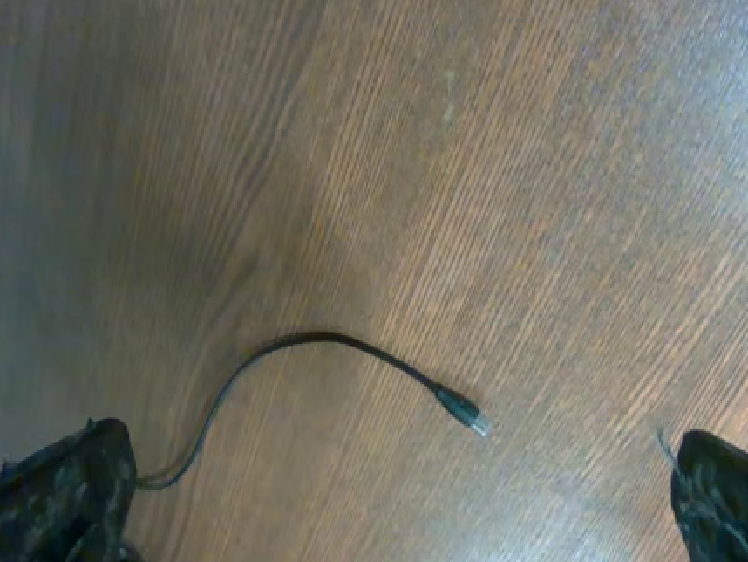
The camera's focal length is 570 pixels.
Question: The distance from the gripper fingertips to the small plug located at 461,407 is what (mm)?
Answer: 180

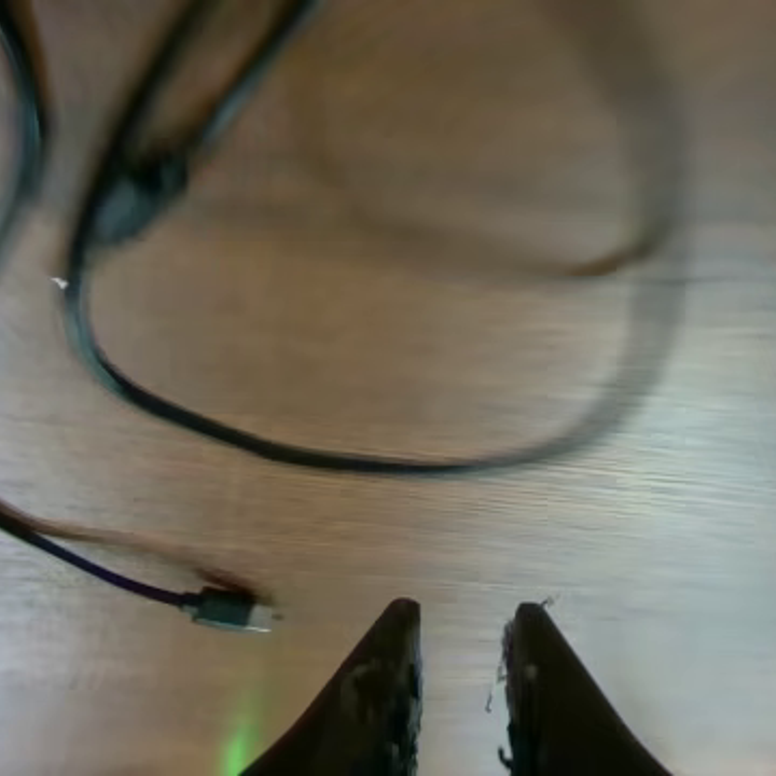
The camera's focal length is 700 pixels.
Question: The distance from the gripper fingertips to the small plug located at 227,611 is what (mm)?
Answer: 153

